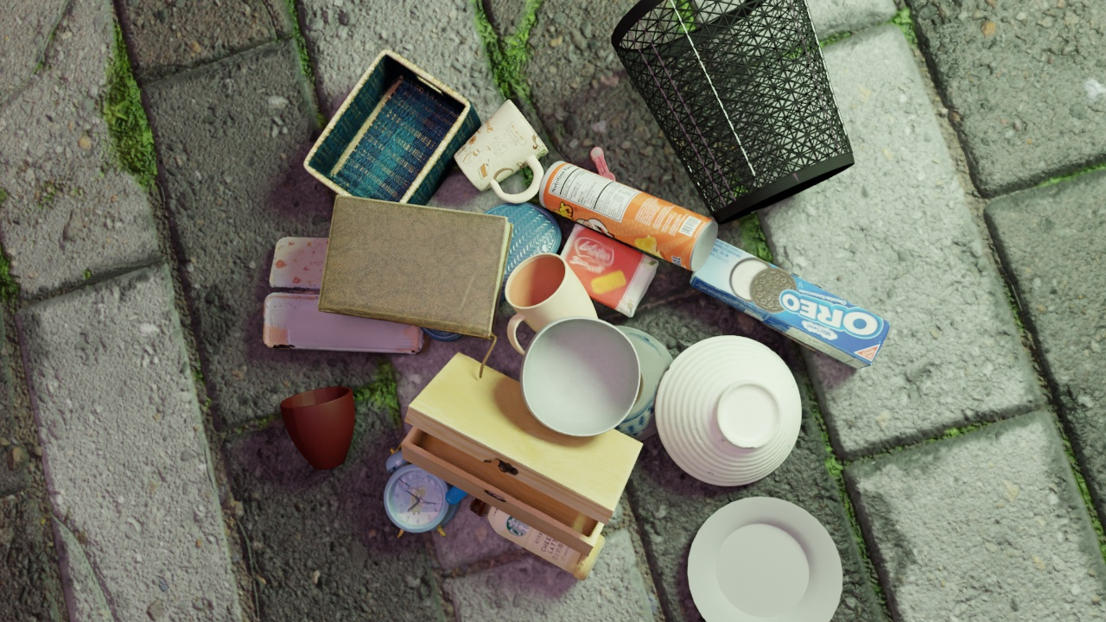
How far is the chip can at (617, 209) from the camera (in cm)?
93.9
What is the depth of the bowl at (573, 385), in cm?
88.8
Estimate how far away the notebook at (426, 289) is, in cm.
93.6
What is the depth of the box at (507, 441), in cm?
90.7
